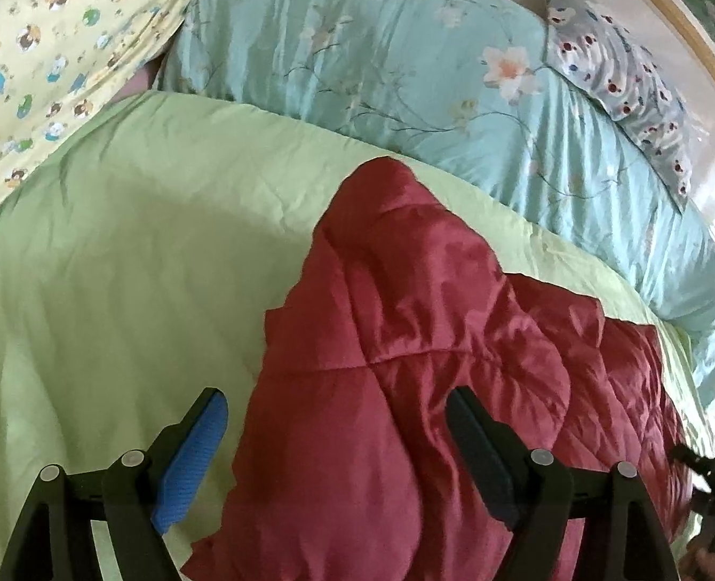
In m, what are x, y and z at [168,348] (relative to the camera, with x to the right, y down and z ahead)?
(-0.142, 0.044, 0.220)

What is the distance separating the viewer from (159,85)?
48.6 cm

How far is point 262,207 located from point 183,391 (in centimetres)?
22.6

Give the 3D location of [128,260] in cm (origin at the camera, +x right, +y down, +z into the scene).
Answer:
(-20.7, -2.8, 25.1)

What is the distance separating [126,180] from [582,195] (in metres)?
0.718

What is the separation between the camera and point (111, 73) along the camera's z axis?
0.989ft

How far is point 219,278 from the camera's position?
277 millimetres

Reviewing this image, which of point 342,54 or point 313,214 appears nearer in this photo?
point 313,214

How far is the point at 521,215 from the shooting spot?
0.566m

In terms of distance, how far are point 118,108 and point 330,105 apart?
385mm

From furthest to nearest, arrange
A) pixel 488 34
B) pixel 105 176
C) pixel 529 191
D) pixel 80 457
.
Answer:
pixel 529 191 > pixel 488 34 > pixel 105 176 > pixel 80 457

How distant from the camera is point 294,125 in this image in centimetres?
51.0

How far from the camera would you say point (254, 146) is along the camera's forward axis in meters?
0.436

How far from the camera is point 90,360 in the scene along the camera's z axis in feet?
0.607

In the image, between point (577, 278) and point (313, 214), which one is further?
point (577, 278)

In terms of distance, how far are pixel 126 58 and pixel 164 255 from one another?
369 millimetres

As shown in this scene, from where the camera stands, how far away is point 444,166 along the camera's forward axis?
55.4cm
